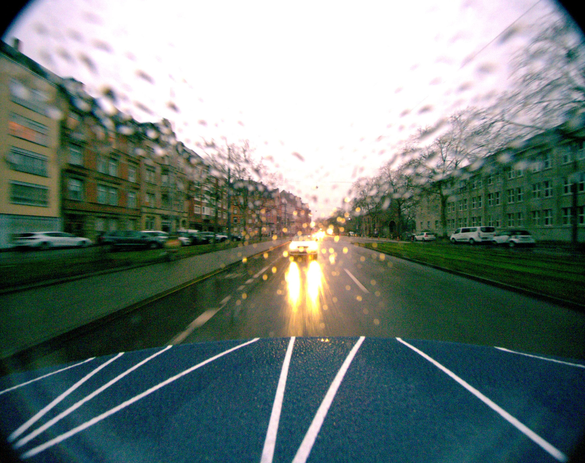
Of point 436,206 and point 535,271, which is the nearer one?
point 535,271

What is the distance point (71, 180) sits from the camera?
68.5ft

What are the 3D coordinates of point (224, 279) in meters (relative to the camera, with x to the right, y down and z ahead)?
(-2.57, 1.67, 7.58)

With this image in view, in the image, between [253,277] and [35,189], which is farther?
[35,189]

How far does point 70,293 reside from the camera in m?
5.12

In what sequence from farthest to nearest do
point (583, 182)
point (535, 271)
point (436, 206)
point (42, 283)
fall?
point (436, 206) → point (583, 182) → point (535, 271) → point (42, 283)

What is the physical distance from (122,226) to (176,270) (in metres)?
23.4

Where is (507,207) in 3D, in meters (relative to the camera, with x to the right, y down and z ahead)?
(31.61, -3.89, 30.30)

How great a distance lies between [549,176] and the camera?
24977mm

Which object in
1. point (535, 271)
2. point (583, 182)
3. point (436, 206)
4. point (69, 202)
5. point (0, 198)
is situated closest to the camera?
point (535, 271)

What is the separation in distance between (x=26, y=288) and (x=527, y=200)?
4386cm

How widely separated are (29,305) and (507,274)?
12.7 m

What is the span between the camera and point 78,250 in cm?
1609

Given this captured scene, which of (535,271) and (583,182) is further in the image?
(583,182)

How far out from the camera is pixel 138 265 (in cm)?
798

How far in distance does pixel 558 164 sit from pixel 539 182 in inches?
105

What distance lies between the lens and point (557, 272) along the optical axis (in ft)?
22.5

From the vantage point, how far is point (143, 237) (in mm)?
13952

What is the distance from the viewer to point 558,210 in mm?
23913

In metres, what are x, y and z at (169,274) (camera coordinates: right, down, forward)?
(-4.56, 1.49, 7.57)

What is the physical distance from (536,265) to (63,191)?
3439 cm

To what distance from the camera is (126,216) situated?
2678cm

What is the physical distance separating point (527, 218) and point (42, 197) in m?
54.3
